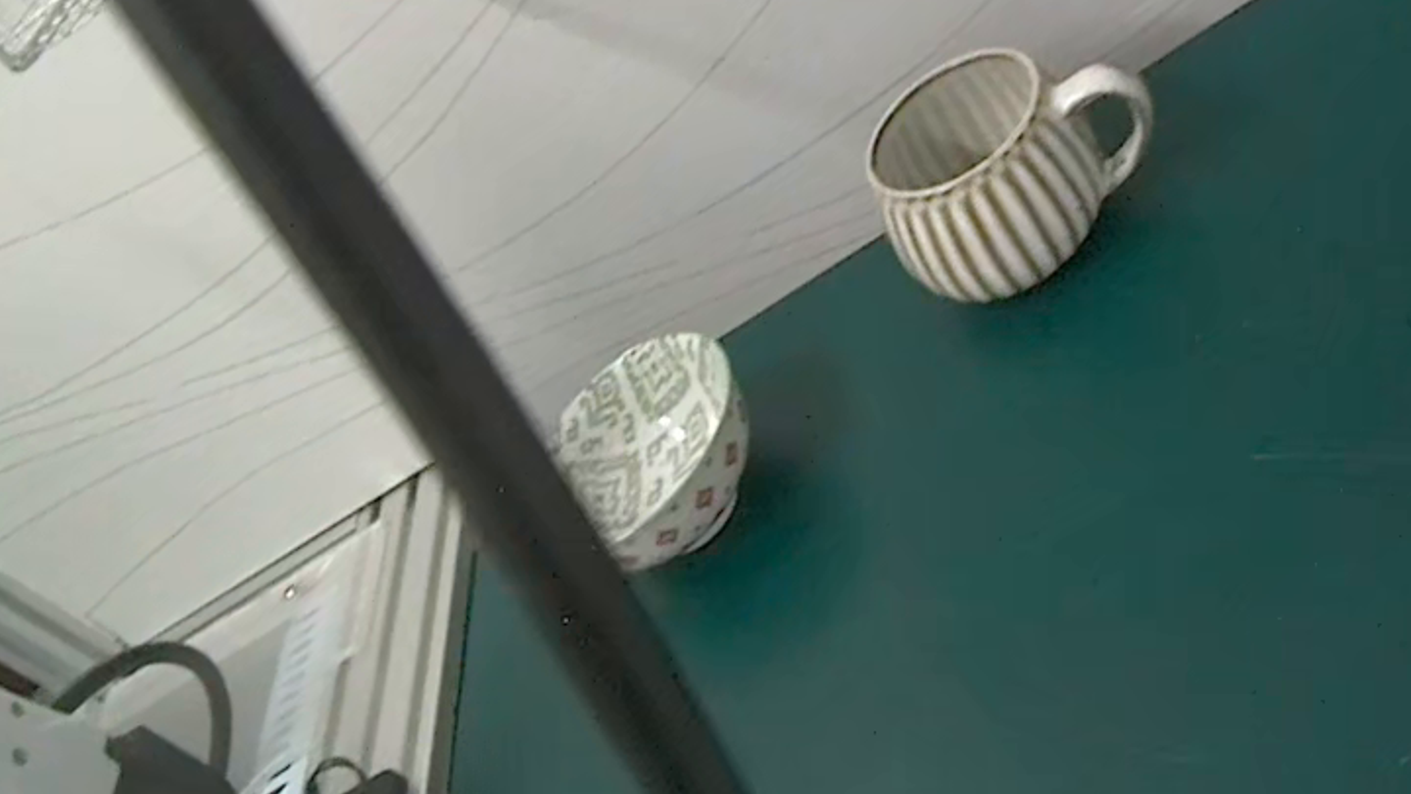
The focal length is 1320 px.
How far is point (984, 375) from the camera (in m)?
0.614
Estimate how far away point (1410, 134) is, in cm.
56.5
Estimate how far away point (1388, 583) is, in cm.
44.2
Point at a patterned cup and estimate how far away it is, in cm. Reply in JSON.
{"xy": [988, 181], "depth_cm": 57.9}
